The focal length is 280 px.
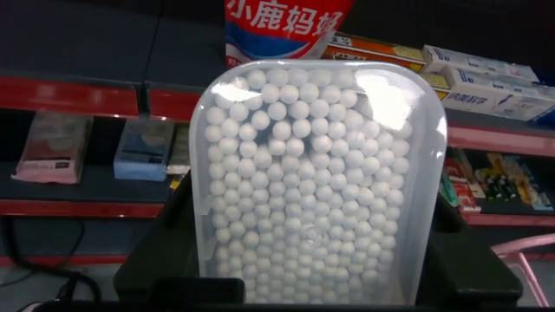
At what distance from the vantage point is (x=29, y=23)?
368mm

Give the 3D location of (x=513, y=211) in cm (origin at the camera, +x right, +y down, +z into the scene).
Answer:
(82.9, 18.5, 96.7)

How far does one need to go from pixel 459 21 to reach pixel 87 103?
0.725 m

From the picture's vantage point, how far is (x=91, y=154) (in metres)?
0.710

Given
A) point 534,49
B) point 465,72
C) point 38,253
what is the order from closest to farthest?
point 465,72, point 534,49, point 38,253

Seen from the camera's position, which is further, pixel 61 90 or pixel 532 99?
pixel 532 99

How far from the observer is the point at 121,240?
991 millimetres

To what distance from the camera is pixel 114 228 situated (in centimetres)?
100.0

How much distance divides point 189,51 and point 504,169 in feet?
3.788

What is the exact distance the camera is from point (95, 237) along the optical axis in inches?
38.73

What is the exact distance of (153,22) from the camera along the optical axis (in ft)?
1.368

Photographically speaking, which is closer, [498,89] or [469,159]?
[498,89]

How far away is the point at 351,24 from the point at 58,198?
0.736m

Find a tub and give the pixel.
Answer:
(316, 130)

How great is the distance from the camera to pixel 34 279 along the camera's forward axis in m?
1.003

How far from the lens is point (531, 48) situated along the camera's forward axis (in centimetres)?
65.1

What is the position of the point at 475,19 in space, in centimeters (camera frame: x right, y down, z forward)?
(44.8, -30.3, 61.8)

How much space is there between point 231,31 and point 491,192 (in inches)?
41.65
